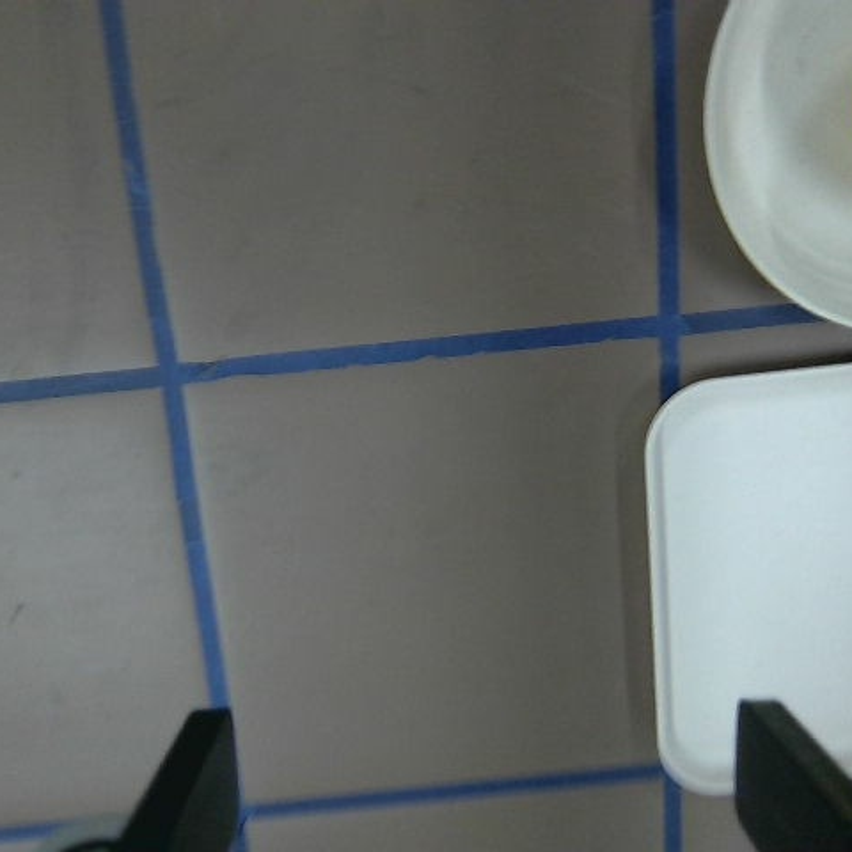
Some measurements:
### Do we move right or left to line up with the white tray seen at (815, 496)?
Right

### How far in front of the end effector tip, along its axis, is the white tray seen at (815, 496)?
10.1 in

